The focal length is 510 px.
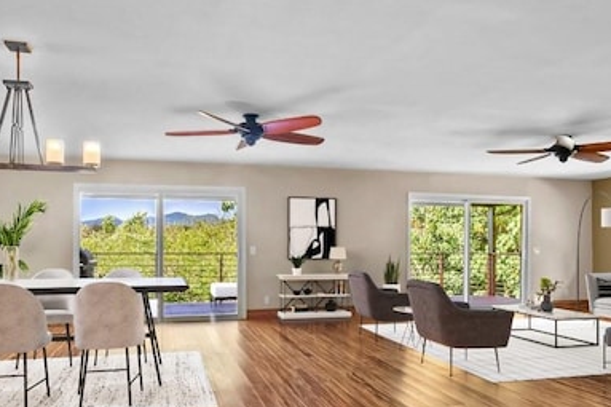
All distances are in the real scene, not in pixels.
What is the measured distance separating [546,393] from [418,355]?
1539 millimetres

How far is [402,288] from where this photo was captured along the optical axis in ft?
30.5

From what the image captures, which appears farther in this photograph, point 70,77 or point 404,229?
point 404,229

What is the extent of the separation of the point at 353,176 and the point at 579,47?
5701mm

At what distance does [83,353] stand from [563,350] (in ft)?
16.7

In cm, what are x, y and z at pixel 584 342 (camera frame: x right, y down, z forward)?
(340, 171, 624)

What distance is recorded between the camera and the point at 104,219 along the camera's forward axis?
26.1 ft

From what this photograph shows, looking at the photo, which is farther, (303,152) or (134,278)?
(303,152)

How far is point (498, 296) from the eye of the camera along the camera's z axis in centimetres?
999

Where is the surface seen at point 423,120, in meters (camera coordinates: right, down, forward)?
(1.27, -0.88, 5.66)

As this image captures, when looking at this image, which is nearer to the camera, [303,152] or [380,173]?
[303,152]

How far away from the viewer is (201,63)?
3870mm

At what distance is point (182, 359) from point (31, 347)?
191 centimetres

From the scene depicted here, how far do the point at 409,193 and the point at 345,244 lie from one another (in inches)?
60.9

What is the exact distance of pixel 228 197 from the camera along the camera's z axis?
27.9ft

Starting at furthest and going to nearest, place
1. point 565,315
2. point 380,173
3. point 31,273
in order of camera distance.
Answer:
point 380,173 > point 31,273 > point 565,315

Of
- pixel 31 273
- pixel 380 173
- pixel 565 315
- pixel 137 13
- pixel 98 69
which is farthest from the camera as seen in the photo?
pixel 380 173

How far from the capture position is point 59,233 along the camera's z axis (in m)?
7.71

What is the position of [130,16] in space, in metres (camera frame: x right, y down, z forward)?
(-1.05, -1.10, 3.10)

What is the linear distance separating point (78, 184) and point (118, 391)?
464 centimetres

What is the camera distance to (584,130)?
6090 millimetres

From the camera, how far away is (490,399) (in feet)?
12.9

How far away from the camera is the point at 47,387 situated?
3.96 meters
